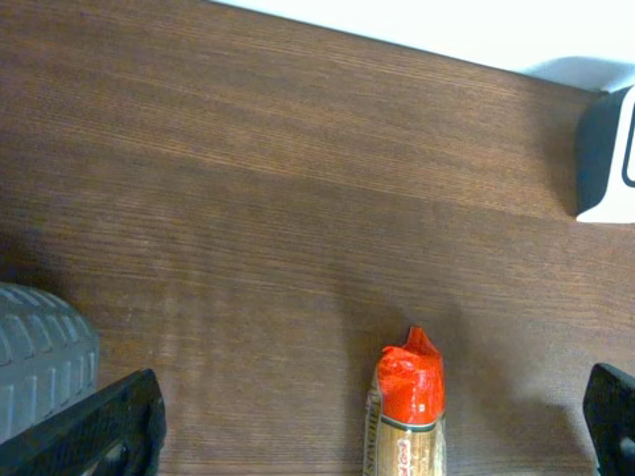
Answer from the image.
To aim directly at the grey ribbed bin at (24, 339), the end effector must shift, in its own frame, down.
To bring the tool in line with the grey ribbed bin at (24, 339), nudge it left.
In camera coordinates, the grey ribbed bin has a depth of 9.1 inches.
